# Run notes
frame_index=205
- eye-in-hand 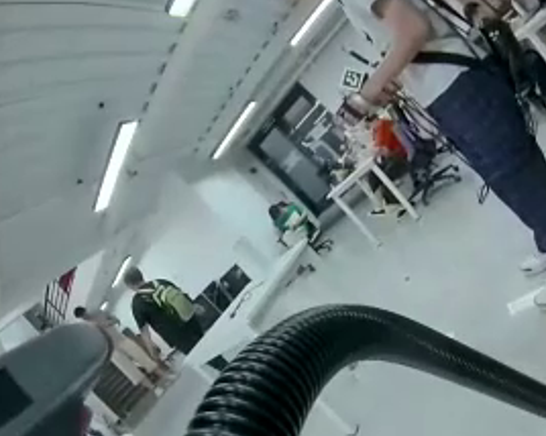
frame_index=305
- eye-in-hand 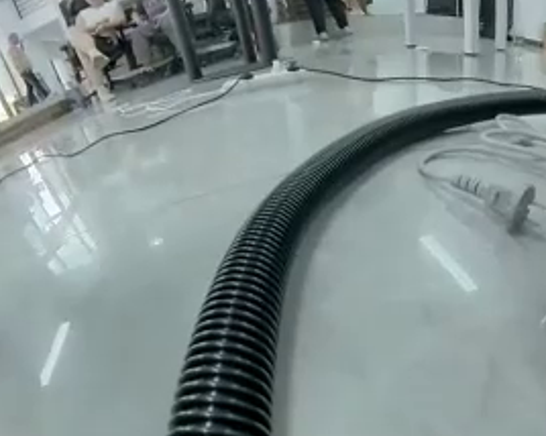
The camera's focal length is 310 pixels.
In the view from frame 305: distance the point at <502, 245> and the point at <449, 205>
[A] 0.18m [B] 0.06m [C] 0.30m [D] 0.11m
[B] 0.06m
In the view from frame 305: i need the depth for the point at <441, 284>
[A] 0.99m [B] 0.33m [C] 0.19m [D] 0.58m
[C] 0.19m
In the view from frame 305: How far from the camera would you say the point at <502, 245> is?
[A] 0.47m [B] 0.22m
[B] 0.22m
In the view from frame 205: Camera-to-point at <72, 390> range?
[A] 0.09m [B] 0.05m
[A] 0.09m
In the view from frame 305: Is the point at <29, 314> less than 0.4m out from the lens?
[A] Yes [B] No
[A] Yes
